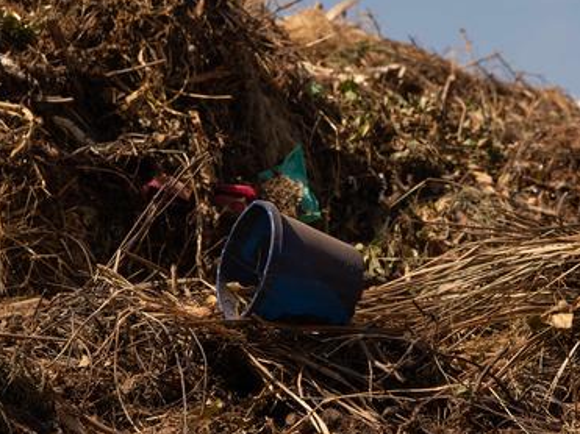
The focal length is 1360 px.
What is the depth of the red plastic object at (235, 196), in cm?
628.9
